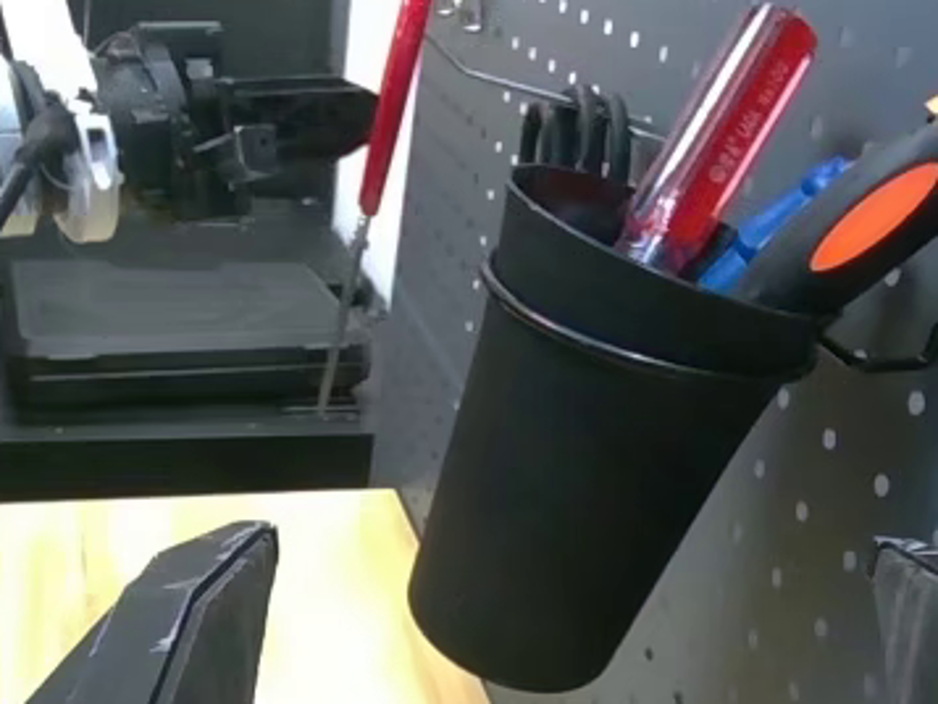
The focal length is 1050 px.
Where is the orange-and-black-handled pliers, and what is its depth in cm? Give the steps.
Location: (907, 193)
Edges: (847, 175), (911, 255)
Apparent size = sqrt((911 - 847)^2 + (255 - 175)^2) = 102 px
True size ≈ 2.1 cm
Distance from the camera = focal length * true size / apparent size = 1050 * 2.1 / 102 = 21.6 cm
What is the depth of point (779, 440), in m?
0.313
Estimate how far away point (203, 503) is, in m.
0.668
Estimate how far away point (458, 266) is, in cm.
57.9
